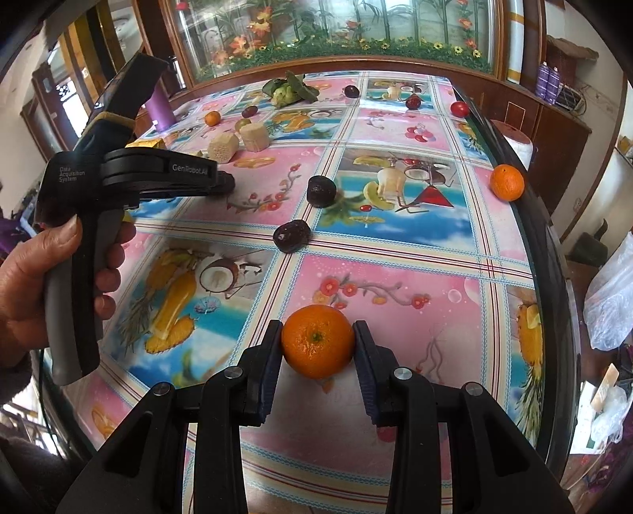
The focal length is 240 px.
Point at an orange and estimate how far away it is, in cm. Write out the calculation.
Position in the image: (317, 334)
Opposite edges: (284, 356), (351, 326)
Size in pixels = sqrt((351 - 284)^2 + (356 - 326)^2) = 73 px
Actual size: about 3.2 cm
Depth = focal length * actual size / size in pixels = 240 * 3.2 / 73 = 10.5 cm
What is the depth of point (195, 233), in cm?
20.1
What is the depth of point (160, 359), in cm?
13.2
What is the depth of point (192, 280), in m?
0.169
